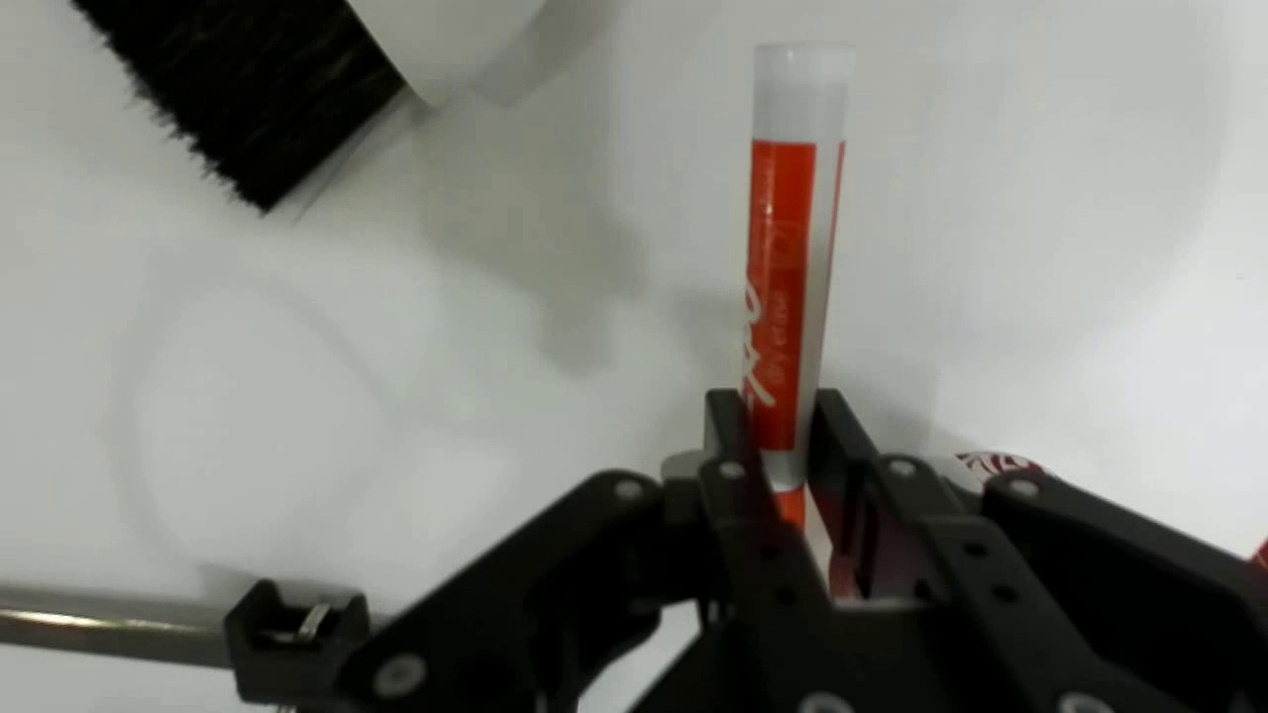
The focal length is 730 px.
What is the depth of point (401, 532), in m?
0.255
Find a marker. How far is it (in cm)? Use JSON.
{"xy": [788, 267], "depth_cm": 14.1}
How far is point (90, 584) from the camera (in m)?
0.267
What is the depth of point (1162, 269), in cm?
21.2
